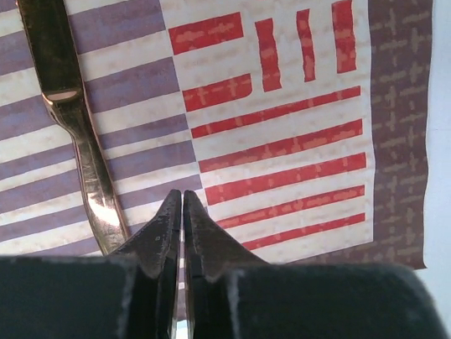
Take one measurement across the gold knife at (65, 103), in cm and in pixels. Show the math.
True size ~ 1.8 cm
Endpoints: (47, 108), (84, 98)
Size in the image = sqrt((84 - 47)**2 + (108 - 98)**2) = 38 px
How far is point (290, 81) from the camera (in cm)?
15.3
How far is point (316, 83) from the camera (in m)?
0.154
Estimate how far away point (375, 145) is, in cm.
16.7
